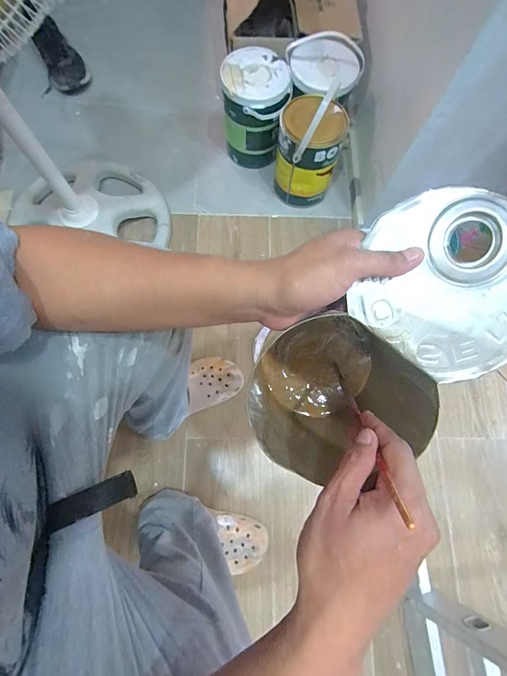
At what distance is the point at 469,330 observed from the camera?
0.265m

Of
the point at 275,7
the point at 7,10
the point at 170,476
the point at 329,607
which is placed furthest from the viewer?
the point at 275,7

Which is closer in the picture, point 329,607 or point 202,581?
point 329,607

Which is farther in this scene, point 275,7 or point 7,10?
point 275,7

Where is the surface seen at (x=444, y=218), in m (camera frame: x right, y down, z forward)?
(0.151, -0.094, 0.254)

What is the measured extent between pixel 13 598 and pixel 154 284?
0.256 m

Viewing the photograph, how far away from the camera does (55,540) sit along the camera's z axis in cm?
30.8

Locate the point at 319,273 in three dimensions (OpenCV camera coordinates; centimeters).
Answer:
(4.8, -4.7, 23.4)

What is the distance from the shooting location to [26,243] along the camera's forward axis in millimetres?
267

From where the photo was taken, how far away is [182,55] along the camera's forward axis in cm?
111.3

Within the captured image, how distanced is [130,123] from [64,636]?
3.949ft

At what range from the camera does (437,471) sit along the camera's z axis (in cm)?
77.6

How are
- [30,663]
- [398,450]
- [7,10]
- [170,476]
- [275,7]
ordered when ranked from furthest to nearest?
[275,7]
[170,476]
[7,10]
[30,663]
[398,450]

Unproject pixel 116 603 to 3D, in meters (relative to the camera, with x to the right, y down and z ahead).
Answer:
(-0.133, 0.257, 0.312)

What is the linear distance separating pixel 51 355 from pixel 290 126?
726 mm

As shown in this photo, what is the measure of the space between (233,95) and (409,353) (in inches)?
32.05

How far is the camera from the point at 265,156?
95.8 centimetres

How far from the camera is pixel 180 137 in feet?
3.294

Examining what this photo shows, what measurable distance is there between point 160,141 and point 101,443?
99.7cm

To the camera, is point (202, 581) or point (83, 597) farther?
point (202, 581)

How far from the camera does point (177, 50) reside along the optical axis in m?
1.122

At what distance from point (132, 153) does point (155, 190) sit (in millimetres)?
176

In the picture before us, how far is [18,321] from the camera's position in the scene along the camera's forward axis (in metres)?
0.254
